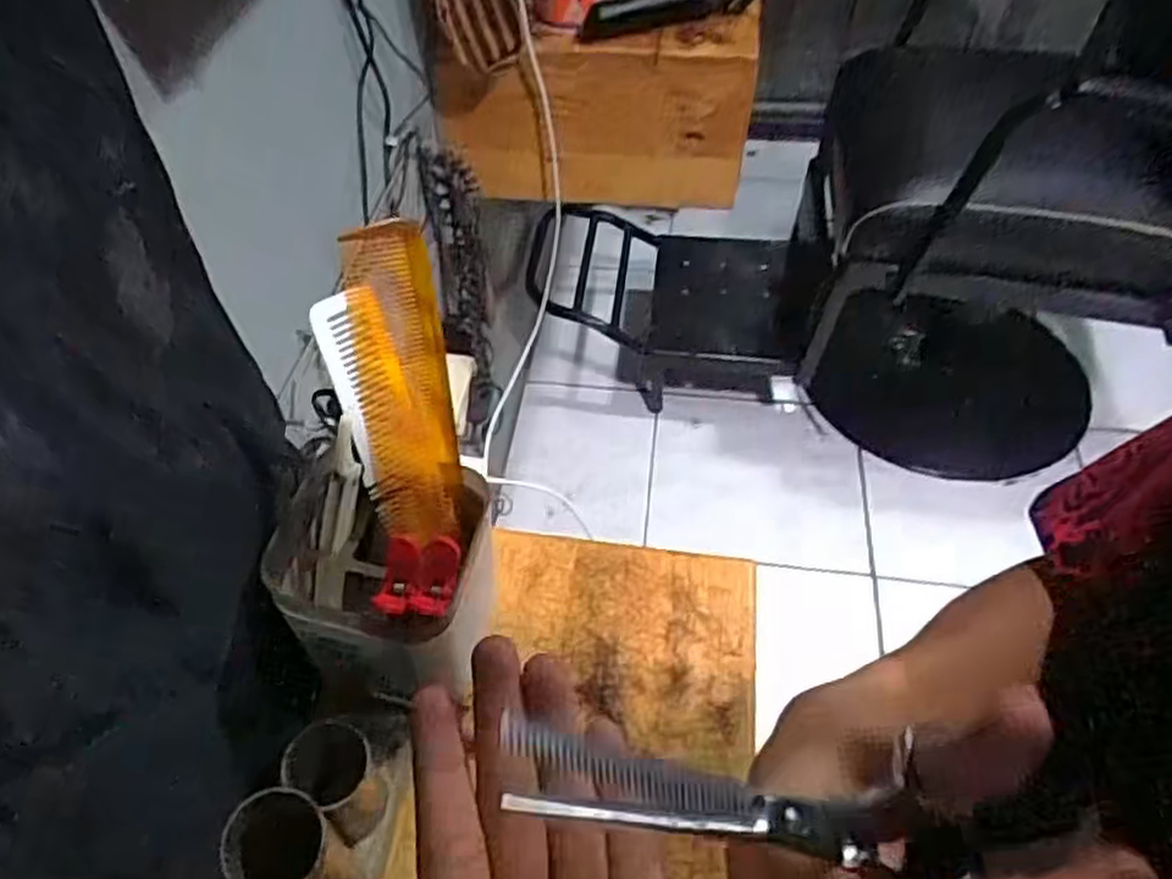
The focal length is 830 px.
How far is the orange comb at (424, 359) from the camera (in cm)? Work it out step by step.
Edges: (373, 223), (450, 506)
Real size ≈ 13.1 cm
Size in pixels = √((450 − 373)² + (506 − 223)²) = 293 px
Distance from the camera = focal length × real size ÷ size in pixels = 830 × 13.1 ÷ 293 = 37.1 cm
